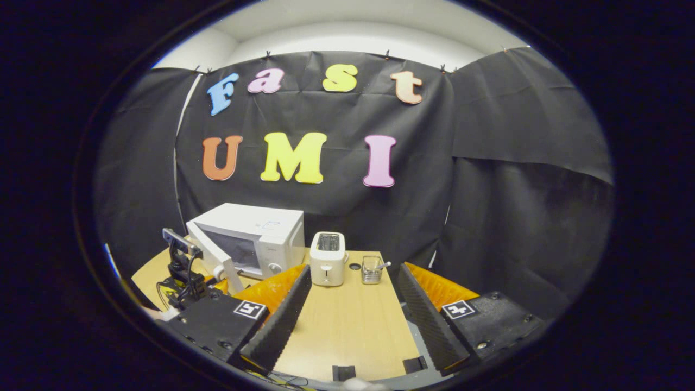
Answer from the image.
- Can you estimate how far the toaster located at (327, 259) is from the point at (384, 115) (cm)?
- Estimated: 87.0 centimeters.
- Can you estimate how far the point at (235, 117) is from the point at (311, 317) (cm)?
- Estimated: 125.7 centimeters.
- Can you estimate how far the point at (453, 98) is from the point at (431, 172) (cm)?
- Estimated: 60.8 centimeters.
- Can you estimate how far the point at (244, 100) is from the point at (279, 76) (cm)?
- Estimated: 28.2 centimeters.
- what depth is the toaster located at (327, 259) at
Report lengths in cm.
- 56.2 centimeters.
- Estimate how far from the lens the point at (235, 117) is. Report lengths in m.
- The point at (235, 117) sits about 0.799 meters away.
